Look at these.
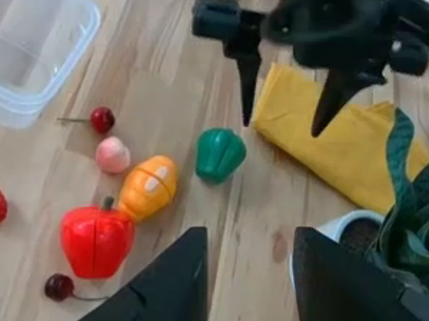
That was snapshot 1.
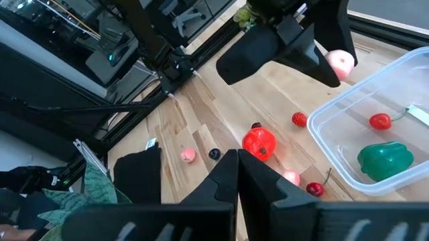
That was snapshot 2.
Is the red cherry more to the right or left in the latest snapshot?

right

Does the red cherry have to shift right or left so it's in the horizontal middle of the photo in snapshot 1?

right

